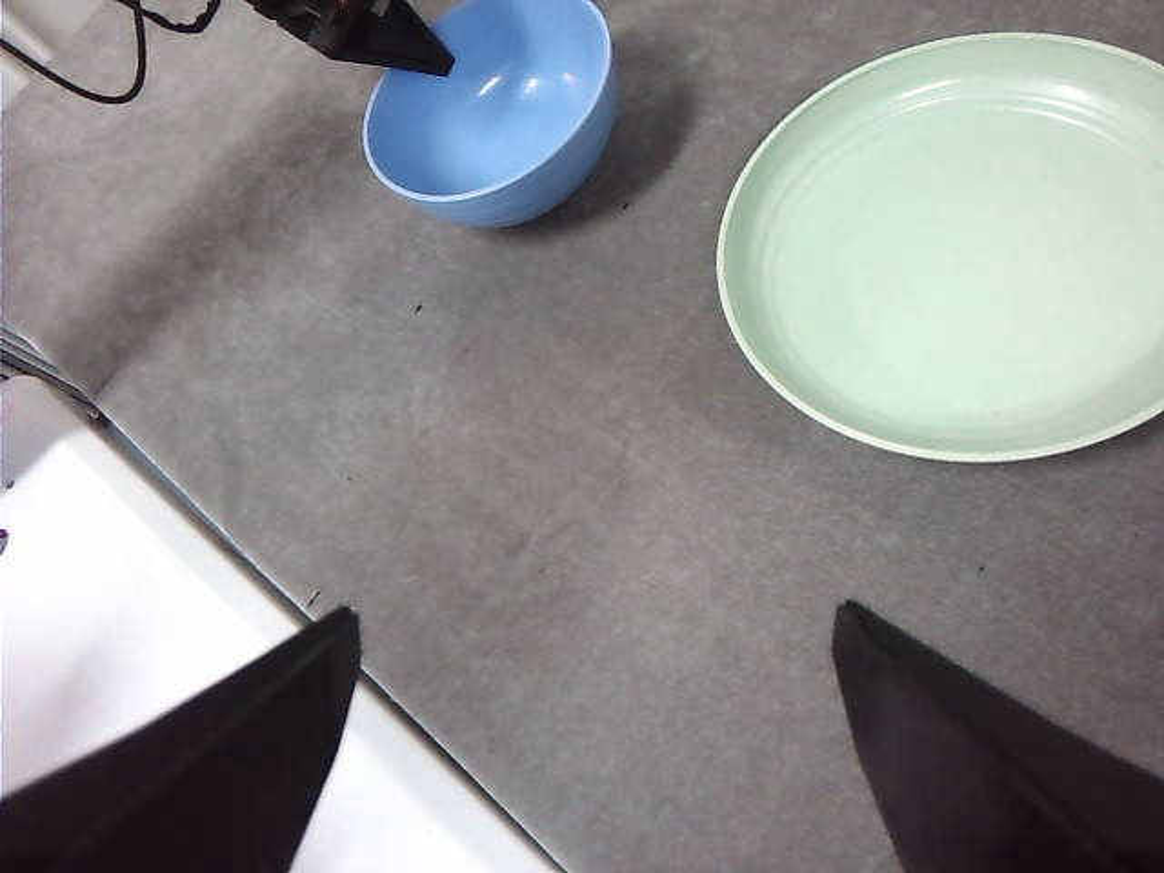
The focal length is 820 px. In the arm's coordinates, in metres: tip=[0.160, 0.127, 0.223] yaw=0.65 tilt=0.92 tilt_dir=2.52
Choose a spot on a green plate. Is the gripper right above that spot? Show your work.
Green plate: pixel (946, 239)
Where the gripper would land: (799, 771)
Error right in the image ≈ 0.086 m
Error up in the image ≈ 0.211 m
Image right, in the arm's axes = (cos(yaw), sin(yaw)) = (cos(0.65), sin(0.65)) = (0.796, 0.605)
Image up, in the arm's axes = (-sin(yaw), cos(yaw)) = (-0.605, 0.796)
Move = error right · image right + error up · image up = 0.086 · (0.796, 0.605) + 0.211 · (-0.605, 0.796) = (-0.059, 0.220) m
New position = tip + move = (0.160, 0.127) + (-0.059, 0.220) = (0.101, 0.347) m
Distance to move = √((-0.059)² + 0.220²) = 0.228 m
Lined up (within 0.02 m)? 0.228 ≥ 0.02, so no
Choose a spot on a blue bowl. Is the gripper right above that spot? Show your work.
Blue bowl: pixel (488, 110)
Where the gripper would land: (799, 771)
Error right in the image ≈ -0.132 m
Error up in the image ≈ 0.350 m
Image right, in the arm's axes = (cos(yaw), sin(yaw)) = (cos(0.65), sin(0.65)) = (0.796, 0.605)
Image up, in the arm's axes = (-sin(yaw), cos(yaw)) = (-0.605, 0.796)
Move = error right · image right + error up · image up = -0.132 · (0.796, 0.605) + 0.350 · (-0.605, 0.796) = (-0.317, 0.199) m
New position = tip + move = (0.160, 0.127) + (-0.317, 0.199) = (-0.157, 0.326) m
Distance to move = √((-0.317)² + 0.199²) = 0.374 m
Lined up (within 0.02 m)? 0.374 ≥ 0.02, so no
